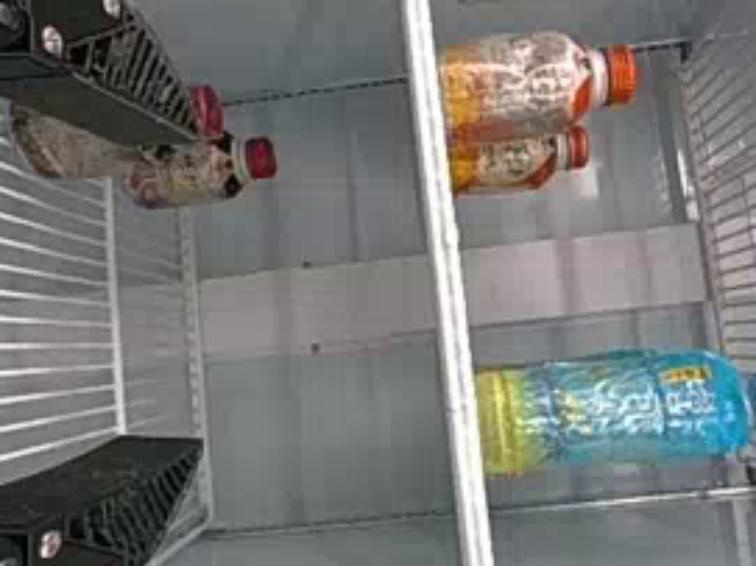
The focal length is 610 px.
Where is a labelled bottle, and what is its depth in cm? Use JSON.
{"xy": [525, 82], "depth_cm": 37.6}
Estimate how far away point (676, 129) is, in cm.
65.9
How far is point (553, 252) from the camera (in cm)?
64.6
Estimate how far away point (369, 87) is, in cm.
67.9
